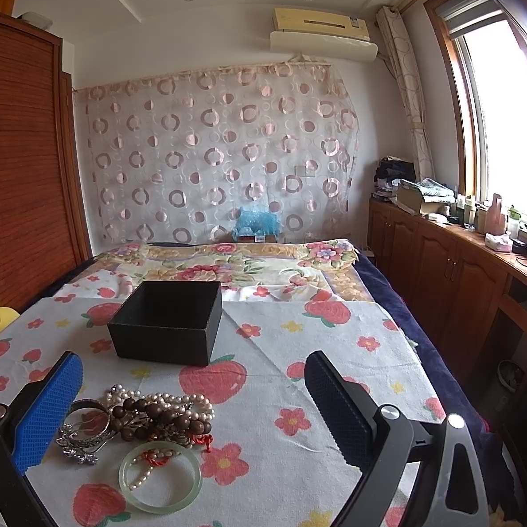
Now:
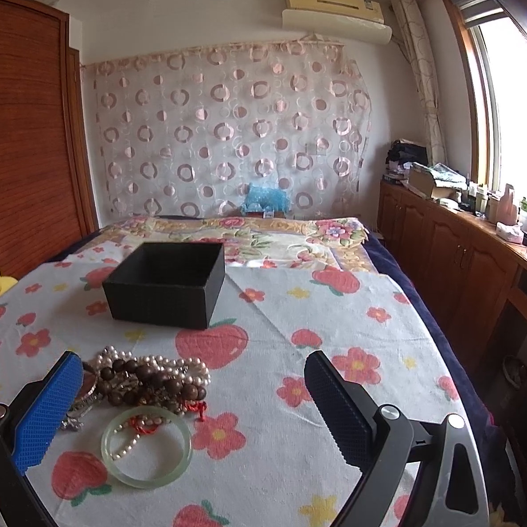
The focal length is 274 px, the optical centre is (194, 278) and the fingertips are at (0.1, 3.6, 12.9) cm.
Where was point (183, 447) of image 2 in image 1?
[193, 476]
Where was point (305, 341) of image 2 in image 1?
[299, 374]
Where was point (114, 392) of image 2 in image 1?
[125, 429]
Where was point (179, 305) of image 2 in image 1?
[181, 344]
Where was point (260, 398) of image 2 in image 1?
[260, 429]
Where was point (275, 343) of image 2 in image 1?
[272, 377]
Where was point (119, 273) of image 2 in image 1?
[122, 313]
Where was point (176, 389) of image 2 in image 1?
[184, 425]
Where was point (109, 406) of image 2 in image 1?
[121, 441]
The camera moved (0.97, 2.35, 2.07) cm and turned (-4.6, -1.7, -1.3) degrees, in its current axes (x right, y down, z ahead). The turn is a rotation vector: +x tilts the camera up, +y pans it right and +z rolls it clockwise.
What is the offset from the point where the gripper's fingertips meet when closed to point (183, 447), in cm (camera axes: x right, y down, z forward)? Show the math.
Same point in image 1: (193, 476)
Lens distortion: large, but it mostly cancels out here
With the camera's turn undone = (193, 476) rotated by (4.6, 1.7, 1.3) degrees = (197, 444)
Disparity in x = 197 - 183 = 14 px
Pixels from centre = 197 - 194 = 3 px
Depth = (focal length × move right - pixels from centre × move ahead) / disparity = (274 × 0.97 - 3 × 2.07) / 14 = (265.78 - 6.21) / 14 = 259.57 / 14 = 18.5 cm
Right of the camera ≈ -0.9 cm
Down from the camera ≈ 13.2 cm
Offset = (right, down, depth) - fingertips = (-0.9, 13.2, 18.5) - (0.1, 3.6, 12.9) = (-1.0, 9.6, 5.6) cm
If I closed now, would that point be between the fingertips? no
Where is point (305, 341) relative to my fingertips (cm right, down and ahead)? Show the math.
Same point in image 1: (299, 374)
Lens distortion: too large to triangulate
Depth ≈ 27.7 cm
Right of the camera ≈ 12.2 cm
Down from the camera ≈ 7.0 cm
Offset = (right, down, depth) - fingertips = (12.2, 7.0, 27.7) - (0.1, 3.6, 12.9) = (12.1, 3.4, 14.8) cm
If I closed now, would that point be between the fingertips? no
